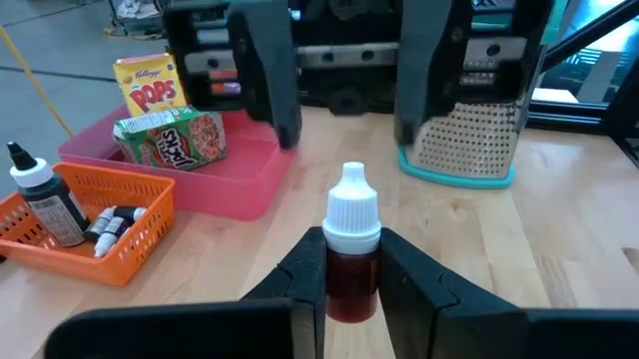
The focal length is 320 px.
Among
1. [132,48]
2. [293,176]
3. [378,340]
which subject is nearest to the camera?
[378,340]

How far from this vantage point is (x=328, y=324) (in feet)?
0.919

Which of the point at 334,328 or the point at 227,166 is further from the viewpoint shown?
the point at 227,166

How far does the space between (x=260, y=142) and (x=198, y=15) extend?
34.2cm

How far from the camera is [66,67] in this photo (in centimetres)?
303.6

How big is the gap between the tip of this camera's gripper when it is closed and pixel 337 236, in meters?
0.019

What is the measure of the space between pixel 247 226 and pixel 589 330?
352 millimetres

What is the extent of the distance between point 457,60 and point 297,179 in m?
0.304

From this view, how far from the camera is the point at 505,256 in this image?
33.4 centimetres

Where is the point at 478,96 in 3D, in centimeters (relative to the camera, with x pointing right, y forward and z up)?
(8.4, 17.3, 4.7)

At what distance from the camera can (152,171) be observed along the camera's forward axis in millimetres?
354

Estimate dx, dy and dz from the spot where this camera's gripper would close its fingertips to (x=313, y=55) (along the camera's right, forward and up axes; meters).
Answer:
(-0.015, 0.056, 0.084)

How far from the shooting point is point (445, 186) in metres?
0.421

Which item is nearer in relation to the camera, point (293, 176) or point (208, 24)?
point (208, 24)

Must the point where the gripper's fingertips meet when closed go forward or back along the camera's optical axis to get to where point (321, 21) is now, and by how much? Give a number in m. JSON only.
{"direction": "forward", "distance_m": 0.051}

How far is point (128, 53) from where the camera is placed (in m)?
3.351

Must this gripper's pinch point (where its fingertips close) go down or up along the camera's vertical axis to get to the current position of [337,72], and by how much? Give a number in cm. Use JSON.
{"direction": "up", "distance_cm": 7.8}

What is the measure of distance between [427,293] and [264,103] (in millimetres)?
131

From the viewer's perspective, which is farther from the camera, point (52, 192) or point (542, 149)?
point (542, 149)

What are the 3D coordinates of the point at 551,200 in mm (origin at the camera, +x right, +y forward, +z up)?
(287, 401, -23)

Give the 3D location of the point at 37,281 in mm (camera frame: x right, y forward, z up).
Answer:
(-276, 311, -96)

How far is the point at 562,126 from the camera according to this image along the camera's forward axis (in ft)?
1.723

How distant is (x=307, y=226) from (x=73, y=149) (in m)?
0.296

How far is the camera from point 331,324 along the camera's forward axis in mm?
280

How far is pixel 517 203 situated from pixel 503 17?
0.303 meters

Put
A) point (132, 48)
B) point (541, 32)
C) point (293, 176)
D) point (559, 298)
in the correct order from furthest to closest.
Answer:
point (132, 48) → point (293, 176) → point (559, 298) → point (541, 32)

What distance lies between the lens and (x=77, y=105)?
2.438 metres
